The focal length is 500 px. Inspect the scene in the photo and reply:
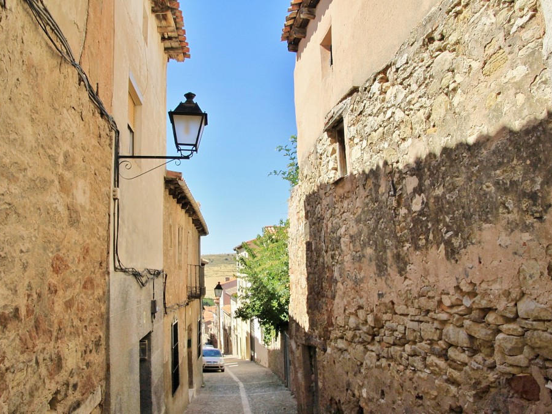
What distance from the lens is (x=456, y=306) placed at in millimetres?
3968

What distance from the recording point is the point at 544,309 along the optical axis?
10.00ft

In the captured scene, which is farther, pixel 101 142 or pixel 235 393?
pixel 235 393

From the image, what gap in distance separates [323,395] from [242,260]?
10.4 metres

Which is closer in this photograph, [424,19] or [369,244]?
[424,19]

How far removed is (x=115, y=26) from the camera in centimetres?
500

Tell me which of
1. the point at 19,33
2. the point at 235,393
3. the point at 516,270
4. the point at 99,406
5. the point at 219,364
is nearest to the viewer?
the point at 19,33

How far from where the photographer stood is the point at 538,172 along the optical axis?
10.1 feet

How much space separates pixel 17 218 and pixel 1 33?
0.95m

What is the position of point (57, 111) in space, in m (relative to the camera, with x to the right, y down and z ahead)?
(-1.45, -0.63, 3.26)

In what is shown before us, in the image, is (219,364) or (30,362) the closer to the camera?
(30,362)

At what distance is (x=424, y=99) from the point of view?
14.6 feet

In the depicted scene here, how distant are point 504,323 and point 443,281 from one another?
29.7 inches

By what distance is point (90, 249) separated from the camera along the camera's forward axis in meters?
4.05

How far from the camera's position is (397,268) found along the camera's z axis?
196 inches

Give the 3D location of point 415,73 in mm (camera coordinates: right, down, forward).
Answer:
(1296, -1246, 4646)

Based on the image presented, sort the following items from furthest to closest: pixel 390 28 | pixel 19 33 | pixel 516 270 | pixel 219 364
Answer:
pixel 219 364
pixel 390 28
pixel 516 270
pixel 19 33

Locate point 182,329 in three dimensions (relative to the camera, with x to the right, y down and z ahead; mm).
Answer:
(-2156, 2817, 11386)

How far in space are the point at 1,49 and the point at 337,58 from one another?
5041 mm

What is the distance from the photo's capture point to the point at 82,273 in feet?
12.6

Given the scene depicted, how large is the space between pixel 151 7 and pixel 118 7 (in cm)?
245

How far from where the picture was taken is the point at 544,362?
308cm

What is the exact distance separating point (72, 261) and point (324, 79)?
498 centimetres
